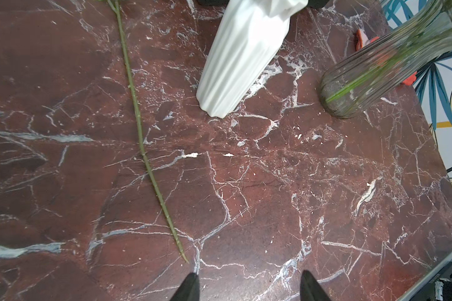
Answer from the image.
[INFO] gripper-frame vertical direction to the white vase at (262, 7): up
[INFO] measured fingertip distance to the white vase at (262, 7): 18 cm
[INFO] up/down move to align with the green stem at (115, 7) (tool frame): up 13 cm
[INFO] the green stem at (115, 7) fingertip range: 36 cm
